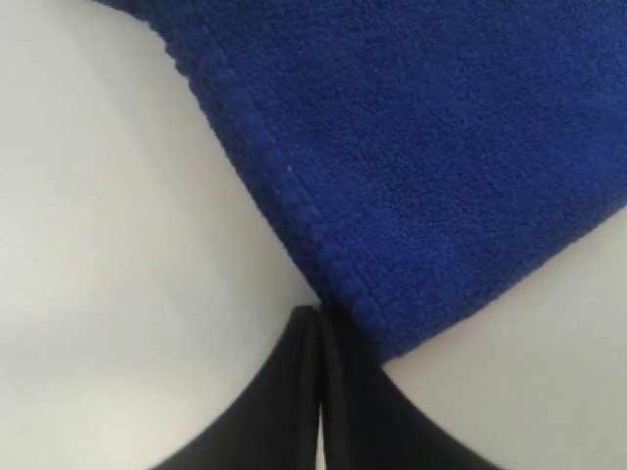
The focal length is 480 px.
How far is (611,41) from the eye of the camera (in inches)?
4.82

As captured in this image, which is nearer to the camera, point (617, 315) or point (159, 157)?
point (159, 157)

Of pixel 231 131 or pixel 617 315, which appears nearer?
pixel 231 131

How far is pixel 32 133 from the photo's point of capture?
0.352 ft

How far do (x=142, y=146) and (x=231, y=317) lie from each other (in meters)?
0.047

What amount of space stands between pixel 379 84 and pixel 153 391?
0.091 m

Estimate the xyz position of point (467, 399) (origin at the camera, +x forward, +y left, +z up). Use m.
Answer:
(0.137, -0.044, -0.052)

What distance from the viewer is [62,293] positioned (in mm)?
112

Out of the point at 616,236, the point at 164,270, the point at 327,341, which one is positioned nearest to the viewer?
the point at 327,341

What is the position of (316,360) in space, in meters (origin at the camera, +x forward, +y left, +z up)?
(0.090, -0.001, -0.028)

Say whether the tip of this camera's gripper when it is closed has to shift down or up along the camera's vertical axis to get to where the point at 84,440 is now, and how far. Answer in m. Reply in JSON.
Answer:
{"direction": "down", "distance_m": 0.022}

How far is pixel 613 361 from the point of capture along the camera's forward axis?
146mm

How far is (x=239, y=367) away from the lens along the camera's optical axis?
0.122m

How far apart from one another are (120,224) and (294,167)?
1.71 inches

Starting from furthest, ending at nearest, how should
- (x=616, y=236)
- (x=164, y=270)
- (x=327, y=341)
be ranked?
1. (x=616, y=236)
2. (x=164, y=270)
3. (x=327, y=341)

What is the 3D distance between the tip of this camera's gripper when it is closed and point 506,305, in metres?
0.057

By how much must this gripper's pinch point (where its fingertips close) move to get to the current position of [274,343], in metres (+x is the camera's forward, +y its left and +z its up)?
(0.004, 0.011, -0.001)

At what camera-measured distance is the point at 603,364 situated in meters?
0.145

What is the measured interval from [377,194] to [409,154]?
12 millimetres

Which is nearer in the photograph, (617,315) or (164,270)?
(164,270)

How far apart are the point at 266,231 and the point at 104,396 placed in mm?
55

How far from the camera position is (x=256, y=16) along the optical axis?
10.3 centimetres

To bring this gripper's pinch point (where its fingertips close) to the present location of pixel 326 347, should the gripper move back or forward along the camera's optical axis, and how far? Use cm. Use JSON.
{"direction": "back", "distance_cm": 2.6}

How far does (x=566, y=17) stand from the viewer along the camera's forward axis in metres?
0.120

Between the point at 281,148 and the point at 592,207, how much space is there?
7.7 centimetres

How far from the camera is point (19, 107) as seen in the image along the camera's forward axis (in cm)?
10.6

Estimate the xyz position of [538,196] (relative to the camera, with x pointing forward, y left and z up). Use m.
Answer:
(0.116, -0.054, 0.004)
